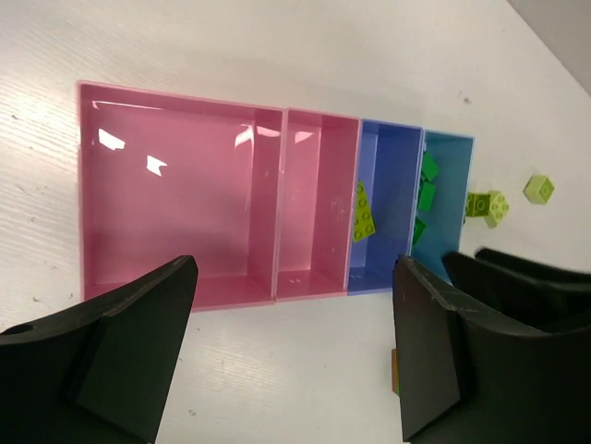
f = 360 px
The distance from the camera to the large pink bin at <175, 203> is 33.7 centimetres.
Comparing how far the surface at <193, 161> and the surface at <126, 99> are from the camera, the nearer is the surface at <126, 99>.
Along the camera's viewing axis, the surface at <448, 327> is 8.4 centimetres out.
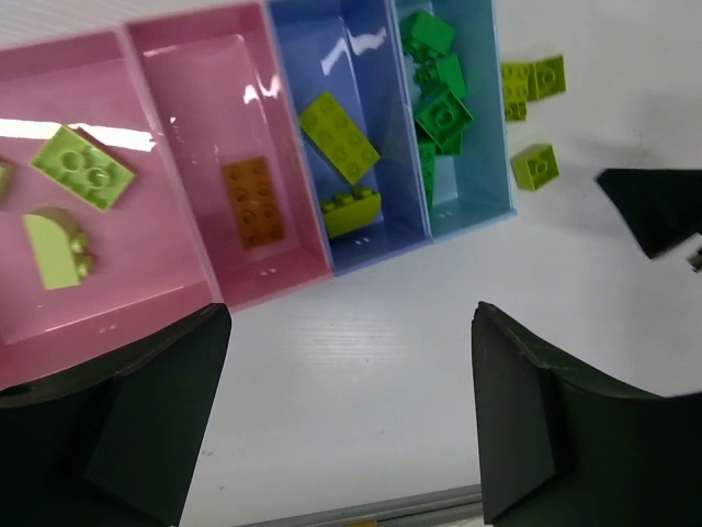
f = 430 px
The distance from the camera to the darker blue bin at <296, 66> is 30.8 centimetres.
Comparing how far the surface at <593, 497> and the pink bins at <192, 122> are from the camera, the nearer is the surface at <593, 497>.
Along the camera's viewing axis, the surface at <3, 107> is 25.6 centimetres out.
